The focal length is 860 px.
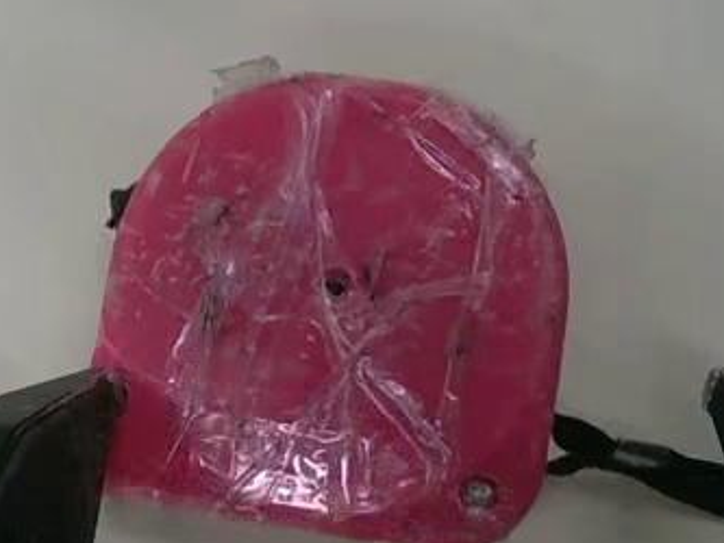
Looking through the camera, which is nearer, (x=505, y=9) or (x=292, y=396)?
(x=292, y=396)

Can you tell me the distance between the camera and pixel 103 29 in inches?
5.20

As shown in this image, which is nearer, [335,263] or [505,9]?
[335,263]

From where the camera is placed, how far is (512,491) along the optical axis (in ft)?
0.309

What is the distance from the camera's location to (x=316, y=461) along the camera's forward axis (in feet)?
0.312

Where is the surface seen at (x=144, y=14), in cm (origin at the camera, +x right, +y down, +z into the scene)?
(-3.3, -4.0, 13.3)

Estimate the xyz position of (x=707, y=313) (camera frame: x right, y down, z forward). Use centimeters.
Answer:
(4.8, 0.6, 12.0)

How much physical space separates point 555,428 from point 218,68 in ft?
0.237

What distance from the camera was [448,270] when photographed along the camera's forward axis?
0.099 m

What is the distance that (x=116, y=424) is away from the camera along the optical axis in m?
0.098

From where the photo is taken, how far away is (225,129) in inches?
4.15

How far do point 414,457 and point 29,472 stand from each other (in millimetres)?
42

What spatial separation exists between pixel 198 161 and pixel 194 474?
38 mm

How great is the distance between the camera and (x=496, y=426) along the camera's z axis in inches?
3.74

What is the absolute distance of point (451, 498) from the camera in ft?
0.309

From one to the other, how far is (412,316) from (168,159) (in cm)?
3.6

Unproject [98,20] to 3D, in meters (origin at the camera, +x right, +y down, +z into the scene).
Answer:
(-0.040, -0.039, 0.132)

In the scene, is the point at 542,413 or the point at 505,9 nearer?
the point at 542,413

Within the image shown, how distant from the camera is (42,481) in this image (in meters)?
0.073

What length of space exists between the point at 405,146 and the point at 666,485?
0.186 feet
